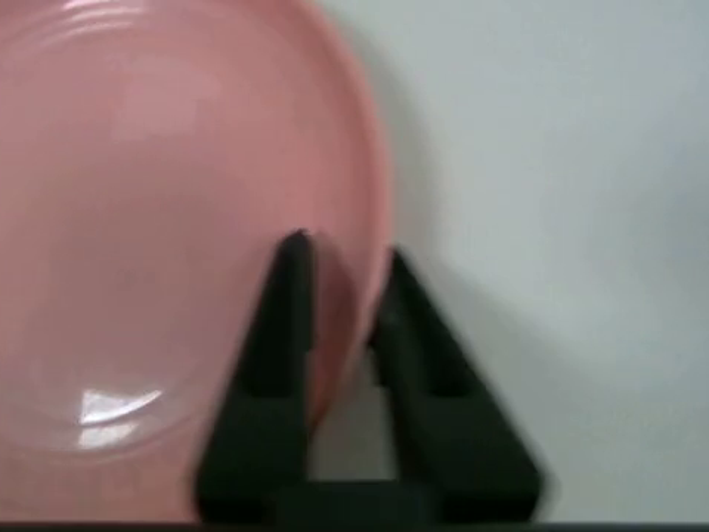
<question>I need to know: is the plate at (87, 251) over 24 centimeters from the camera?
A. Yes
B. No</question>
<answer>B</answer>
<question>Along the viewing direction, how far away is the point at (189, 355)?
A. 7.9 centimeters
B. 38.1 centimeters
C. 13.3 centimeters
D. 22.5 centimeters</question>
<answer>C</answer>
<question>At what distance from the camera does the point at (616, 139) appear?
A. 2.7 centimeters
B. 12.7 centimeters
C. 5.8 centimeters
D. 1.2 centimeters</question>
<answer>B</answer>
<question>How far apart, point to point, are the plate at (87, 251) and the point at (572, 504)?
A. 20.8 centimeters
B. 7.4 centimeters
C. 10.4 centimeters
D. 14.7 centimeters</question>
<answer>D</answer>
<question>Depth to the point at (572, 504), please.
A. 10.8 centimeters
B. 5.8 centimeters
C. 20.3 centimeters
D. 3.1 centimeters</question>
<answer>A</answer>
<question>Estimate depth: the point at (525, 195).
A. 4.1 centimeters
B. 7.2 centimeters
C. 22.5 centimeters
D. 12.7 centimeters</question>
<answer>D</answer>
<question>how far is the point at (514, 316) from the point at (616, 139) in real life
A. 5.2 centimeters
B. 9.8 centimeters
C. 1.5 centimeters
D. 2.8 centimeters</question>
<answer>A</answer>
